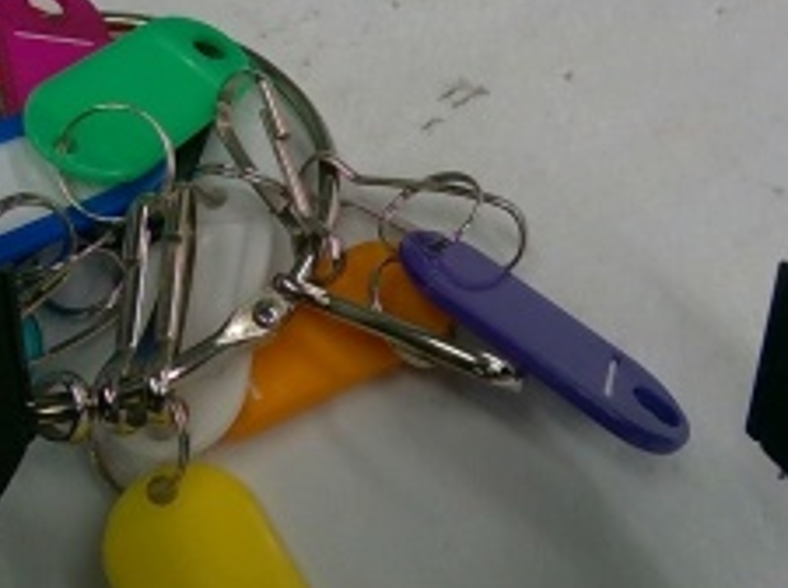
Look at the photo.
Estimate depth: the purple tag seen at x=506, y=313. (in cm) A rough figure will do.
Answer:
11cm
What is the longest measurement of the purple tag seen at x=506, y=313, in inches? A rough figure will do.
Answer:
2in
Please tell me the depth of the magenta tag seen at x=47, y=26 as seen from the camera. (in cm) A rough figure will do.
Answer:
13cm
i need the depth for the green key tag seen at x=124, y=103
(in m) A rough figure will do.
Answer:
0.12m
